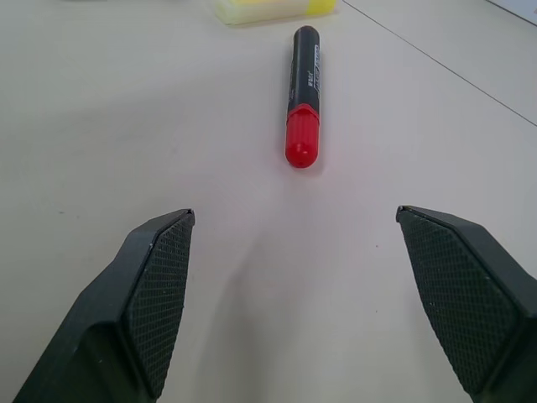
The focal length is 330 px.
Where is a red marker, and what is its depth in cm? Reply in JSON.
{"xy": [303, 108], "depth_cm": 17.4}
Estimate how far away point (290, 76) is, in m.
0.203
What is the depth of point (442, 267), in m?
0.077
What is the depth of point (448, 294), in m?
0.074
